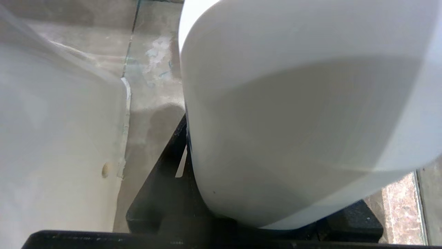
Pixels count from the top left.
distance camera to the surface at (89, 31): 0.344 m.
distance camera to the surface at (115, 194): 0.279 m.
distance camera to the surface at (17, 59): 0.150 m.
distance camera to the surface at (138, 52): 0.341 m.
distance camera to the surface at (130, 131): 0.309 m.
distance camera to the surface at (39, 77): 0.170 m.
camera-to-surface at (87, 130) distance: 0.228 m.
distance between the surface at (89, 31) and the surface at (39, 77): 0.216 m.
